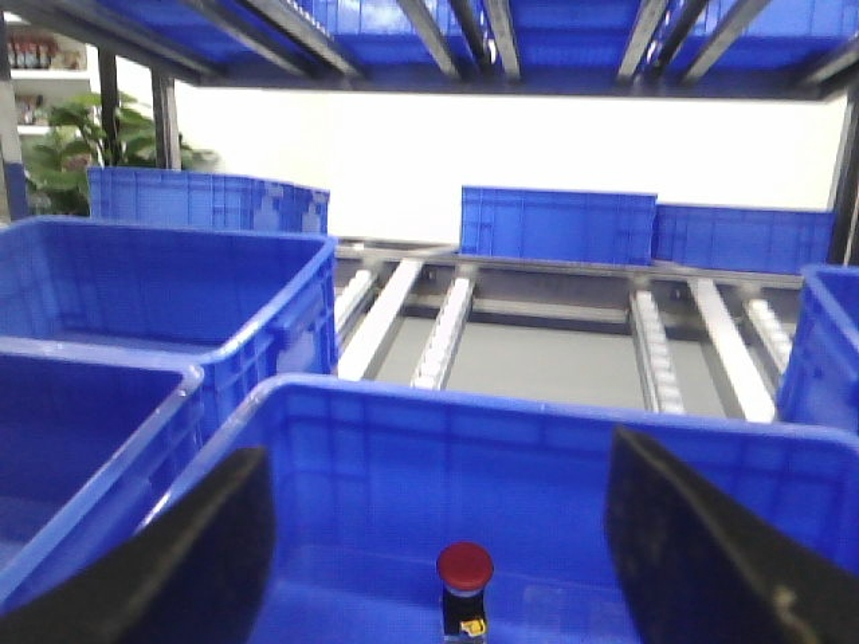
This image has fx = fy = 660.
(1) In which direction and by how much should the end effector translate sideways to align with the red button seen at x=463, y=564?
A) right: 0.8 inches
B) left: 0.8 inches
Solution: A) right: 0.8 inches
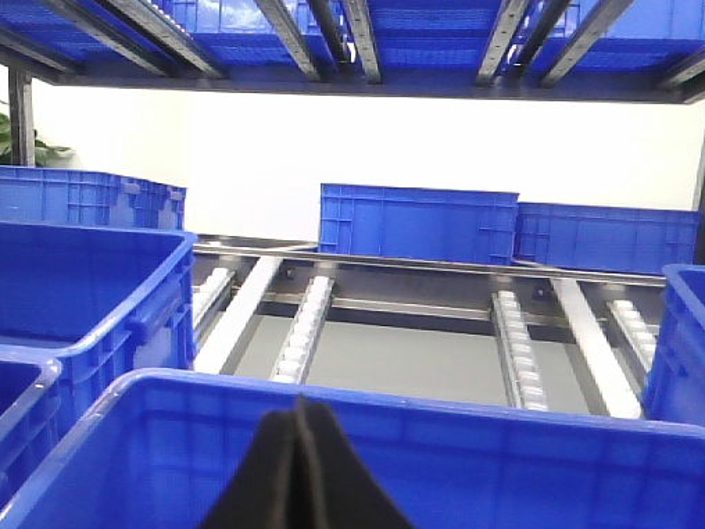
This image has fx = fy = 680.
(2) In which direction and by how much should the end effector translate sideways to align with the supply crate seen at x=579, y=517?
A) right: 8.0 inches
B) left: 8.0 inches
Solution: A) right: 8.0 inches
